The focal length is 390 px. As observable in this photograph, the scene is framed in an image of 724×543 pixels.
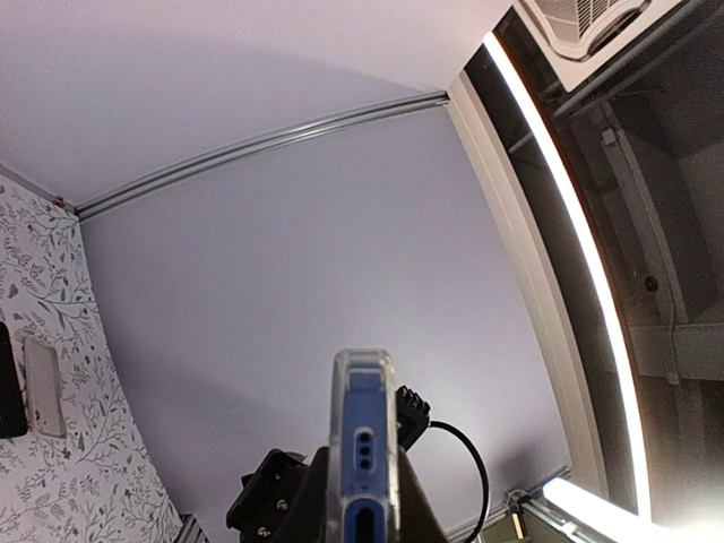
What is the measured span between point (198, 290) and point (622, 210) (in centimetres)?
274.7

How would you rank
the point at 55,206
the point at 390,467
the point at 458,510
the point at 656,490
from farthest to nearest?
the point at 656,490 → the point at 458,510 → the point at 55,206 → the point at 390,467

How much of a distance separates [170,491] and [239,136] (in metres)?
0.81

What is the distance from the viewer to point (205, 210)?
2.624ft

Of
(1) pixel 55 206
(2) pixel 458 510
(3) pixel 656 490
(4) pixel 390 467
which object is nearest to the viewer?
(4) pixel 390 467

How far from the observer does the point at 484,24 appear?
626 mm

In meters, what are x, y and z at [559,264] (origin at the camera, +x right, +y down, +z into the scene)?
(1.482, -0.015, 2.582)

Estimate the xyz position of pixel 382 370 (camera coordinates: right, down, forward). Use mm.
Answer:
(5, 20, 74)

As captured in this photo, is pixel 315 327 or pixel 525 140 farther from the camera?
pixel 525 140

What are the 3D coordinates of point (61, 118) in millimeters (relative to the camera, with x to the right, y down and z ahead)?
(-457, -228, 444)

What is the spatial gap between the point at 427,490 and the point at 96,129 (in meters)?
1.00

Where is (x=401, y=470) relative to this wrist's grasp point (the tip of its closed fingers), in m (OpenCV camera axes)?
(0.009, -0.006, -0.016)

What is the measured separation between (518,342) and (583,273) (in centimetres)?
197.8

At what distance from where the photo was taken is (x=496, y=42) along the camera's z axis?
6.386 ft

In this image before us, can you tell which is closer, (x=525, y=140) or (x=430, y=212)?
(x=430, y=212)

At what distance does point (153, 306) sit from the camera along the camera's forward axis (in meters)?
0.75

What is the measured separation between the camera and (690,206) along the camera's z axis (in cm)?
184.8

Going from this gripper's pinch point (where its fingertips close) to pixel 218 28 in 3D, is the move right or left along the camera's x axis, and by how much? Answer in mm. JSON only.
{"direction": "left", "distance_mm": 194}

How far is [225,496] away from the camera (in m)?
0.72

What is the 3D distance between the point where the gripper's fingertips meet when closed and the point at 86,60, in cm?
55.8

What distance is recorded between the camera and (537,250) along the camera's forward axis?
2456 millimetres

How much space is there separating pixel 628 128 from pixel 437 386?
2088mm

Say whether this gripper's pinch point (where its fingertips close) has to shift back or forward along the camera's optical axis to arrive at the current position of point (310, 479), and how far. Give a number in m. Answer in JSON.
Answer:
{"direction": "back", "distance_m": 0.019}

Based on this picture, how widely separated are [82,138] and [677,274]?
2678 millimetres

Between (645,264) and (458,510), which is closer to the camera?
(458,510)

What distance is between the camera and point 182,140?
0.69m

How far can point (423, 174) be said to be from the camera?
2.933 ft
